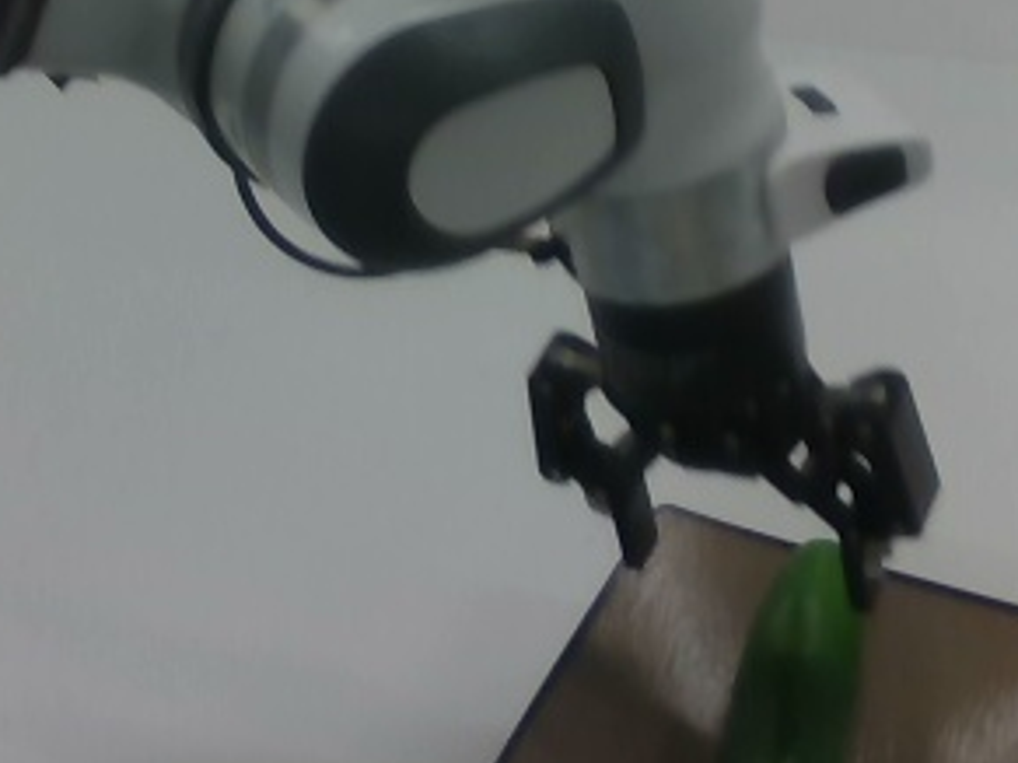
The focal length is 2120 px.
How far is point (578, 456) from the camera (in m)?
0.834
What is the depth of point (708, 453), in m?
0.788
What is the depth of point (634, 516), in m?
0.838
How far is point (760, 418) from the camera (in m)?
0.765
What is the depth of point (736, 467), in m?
0.785
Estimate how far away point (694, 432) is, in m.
0.784
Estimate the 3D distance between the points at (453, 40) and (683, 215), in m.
0.119
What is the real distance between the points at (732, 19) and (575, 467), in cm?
23.7
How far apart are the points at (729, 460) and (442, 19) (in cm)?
25.1
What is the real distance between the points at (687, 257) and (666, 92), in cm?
6.3
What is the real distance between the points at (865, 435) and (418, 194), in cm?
21.9
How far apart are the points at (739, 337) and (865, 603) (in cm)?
13.9
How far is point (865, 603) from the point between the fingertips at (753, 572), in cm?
5.0
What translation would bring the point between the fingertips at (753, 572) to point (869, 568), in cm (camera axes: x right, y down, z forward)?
3.5, -1.1, -4.2
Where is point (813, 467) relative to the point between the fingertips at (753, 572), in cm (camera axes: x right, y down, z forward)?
1.3, -4.9, -4.8
